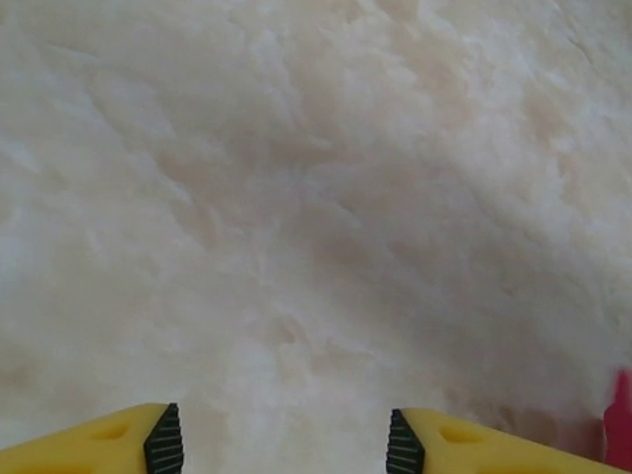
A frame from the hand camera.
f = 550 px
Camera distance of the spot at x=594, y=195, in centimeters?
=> 39 cm, roughly.
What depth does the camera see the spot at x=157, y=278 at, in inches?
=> The camera is 9 in from the spot at x=157, y=278.
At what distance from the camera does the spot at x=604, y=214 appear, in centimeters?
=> Roughly 39 cm.
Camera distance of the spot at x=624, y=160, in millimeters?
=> Depth: 423 mm.
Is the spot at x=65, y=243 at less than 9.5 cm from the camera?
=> No
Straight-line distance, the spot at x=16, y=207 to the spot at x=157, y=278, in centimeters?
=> My estimate is 6 cm.
